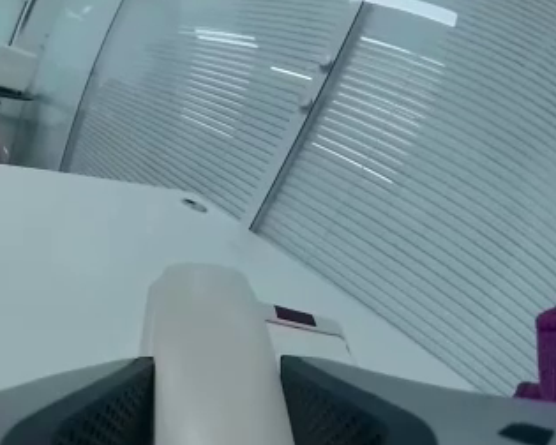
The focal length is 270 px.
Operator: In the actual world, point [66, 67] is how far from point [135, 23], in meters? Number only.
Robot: 0.653
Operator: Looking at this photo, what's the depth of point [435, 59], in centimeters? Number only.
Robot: 50.9
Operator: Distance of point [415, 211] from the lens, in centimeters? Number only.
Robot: 53.4
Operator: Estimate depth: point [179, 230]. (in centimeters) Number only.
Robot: 43.0
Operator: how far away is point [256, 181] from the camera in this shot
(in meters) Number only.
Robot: 0.651
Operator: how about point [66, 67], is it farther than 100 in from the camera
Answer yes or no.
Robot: No
